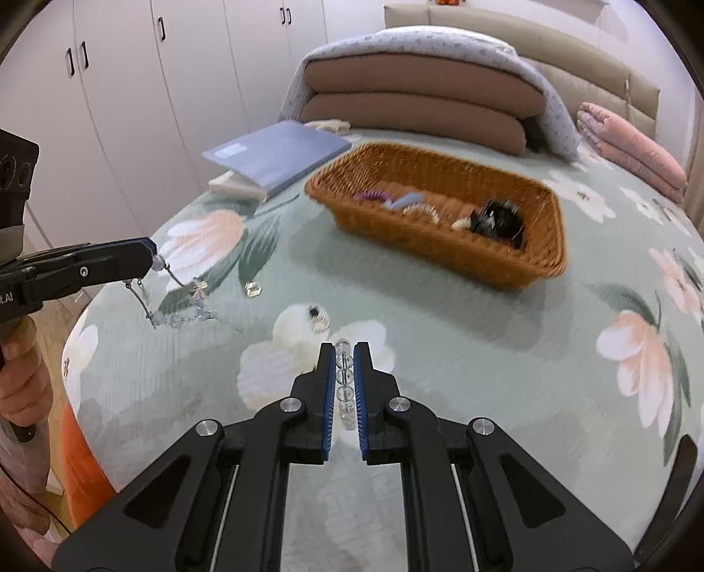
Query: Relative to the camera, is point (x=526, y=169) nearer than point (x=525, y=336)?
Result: no
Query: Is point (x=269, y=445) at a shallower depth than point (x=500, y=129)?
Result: yes
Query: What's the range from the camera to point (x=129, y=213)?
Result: 83.3cm
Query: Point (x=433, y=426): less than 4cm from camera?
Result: no
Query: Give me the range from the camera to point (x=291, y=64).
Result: 130.0cm
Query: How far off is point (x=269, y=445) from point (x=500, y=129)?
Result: 71.9cm
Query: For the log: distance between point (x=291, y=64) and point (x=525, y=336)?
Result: 187.2cm
